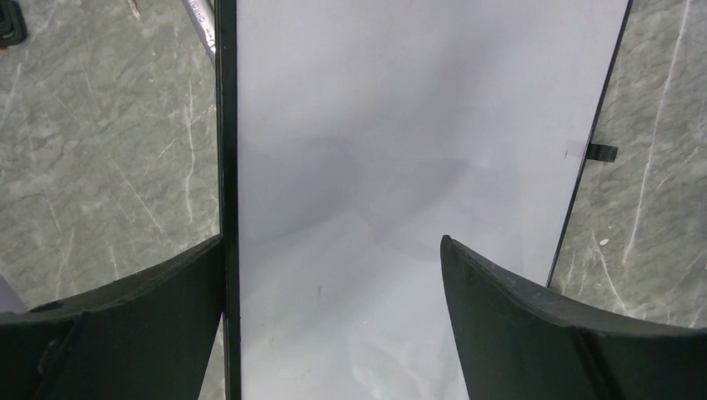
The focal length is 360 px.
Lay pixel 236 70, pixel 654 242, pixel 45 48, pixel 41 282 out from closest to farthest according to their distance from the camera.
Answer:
pixel 236 70 → pixel 45 48 → pixel 654 242 → pixel 41 282

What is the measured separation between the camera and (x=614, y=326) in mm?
61

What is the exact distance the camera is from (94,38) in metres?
0.306

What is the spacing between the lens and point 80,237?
1.196 feet

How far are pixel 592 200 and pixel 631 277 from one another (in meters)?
0.096

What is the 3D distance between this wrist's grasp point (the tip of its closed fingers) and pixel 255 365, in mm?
67

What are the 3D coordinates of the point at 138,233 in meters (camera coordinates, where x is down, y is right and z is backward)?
(0.032, -0.216, -0.360)

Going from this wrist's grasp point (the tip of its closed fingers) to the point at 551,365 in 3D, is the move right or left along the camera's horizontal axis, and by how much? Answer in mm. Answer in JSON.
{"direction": "right", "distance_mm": 43}

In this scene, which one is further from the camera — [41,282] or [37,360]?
[41,282]

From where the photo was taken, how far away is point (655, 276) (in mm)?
352

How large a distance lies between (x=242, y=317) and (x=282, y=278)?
0.022 metres

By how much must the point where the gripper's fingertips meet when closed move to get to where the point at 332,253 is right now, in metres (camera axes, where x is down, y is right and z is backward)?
(0.006, -0.003, -0.016)

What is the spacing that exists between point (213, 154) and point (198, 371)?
25.4 centimetres

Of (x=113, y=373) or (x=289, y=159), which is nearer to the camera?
(x=113, y=373)

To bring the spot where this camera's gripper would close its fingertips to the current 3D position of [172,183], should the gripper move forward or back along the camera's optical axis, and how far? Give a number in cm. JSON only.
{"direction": "forward", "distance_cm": 19.4}

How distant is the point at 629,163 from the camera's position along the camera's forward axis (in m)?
0.320

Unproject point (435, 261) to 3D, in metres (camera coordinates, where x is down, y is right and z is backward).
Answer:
(0.035, 0.050, -0.215)

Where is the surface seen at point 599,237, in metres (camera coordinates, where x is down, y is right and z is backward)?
(0.033, 0.237, -0.342)

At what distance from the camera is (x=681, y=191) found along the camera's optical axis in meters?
0.325

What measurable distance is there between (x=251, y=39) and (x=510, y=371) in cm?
12.2

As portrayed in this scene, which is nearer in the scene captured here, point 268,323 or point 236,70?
point 236,70

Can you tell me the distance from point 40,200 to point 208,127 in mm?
194

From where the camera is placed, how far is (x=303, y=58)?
0.130m

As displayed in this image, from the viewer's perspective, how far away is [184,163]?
33.6 cm

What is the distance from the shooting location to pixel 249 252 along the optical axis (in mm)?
140

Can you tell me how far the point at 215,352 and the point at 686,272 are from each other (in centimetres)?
49.5

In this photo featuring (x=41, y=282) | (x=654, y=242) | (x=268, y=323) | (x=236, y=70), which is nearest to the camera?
(x=236, y=70)
